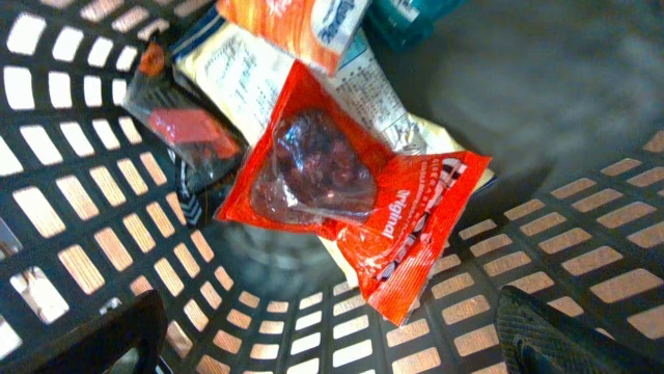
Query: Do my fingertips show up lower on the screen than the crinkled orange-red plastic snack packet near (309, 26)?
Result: Yes.
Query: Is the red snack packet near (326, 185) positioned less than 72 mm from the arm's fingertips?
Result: No.
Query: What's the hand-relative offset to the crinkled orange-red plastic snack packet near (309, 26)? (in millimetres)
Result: 12 left; 70 up; 132 forward
